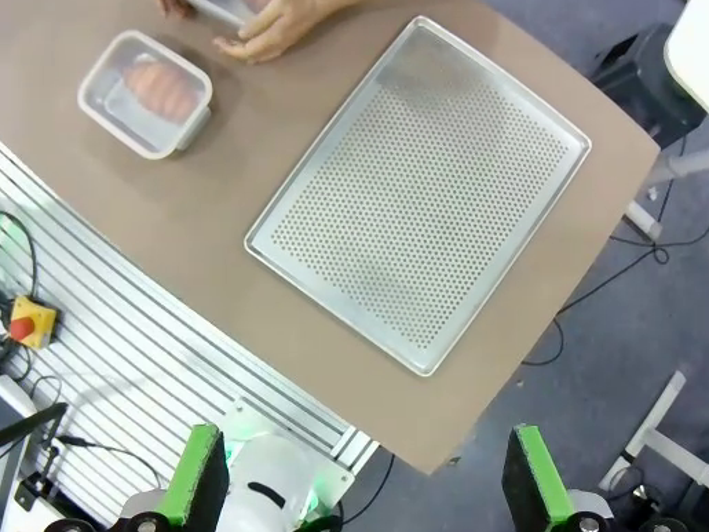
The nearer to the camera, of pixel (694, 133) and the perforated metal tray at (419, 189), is the perforated metal tray at (419, 189).
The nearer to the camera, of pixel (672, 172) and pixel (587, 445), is pixel (672, 172).
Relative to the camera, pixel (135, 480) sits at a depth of 0.81 m.
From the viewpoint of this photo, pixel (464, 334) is 0.65 m away.
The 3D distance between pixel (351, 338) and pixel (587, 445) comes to 1.31 m.
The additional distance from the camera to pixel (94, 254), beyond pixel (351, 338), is 0.15 m.
